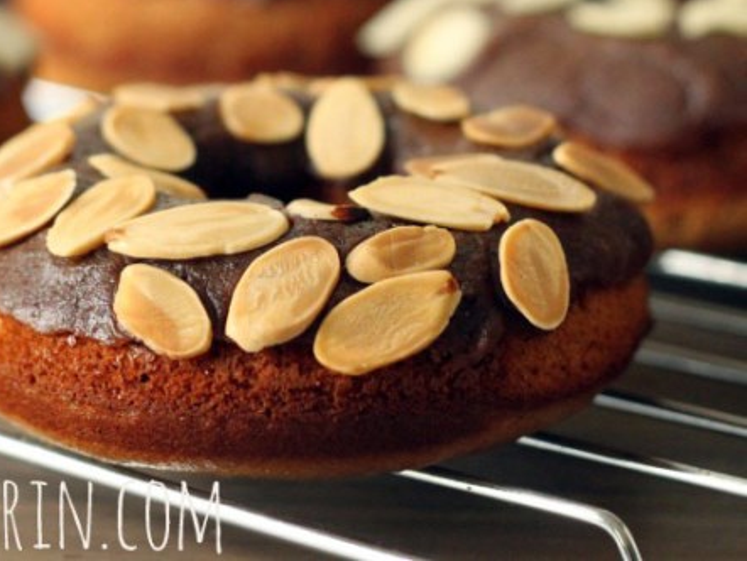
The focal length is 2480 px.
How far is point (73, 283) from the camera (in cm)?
27.3
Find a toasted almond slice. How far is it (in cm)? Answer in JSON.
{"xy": [200, 230], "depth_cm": 27.3}
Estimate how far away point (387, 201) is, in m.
0.278
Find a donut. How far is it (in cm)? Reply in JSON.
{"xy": [291, 279], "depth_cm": 26.6}
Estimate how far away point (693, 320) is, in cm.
33.2
